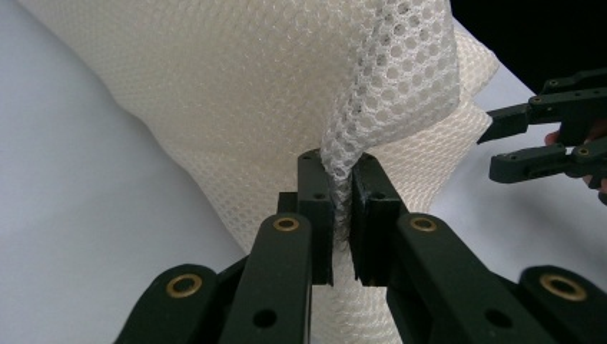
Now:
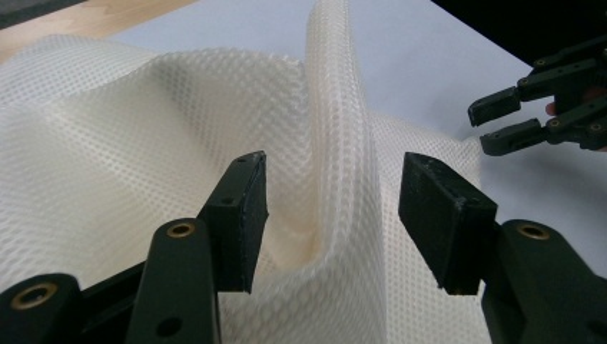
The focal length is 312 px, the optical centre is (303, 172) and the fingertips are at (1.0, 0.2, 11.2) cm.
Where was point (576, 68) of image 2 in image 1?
[595, 93]
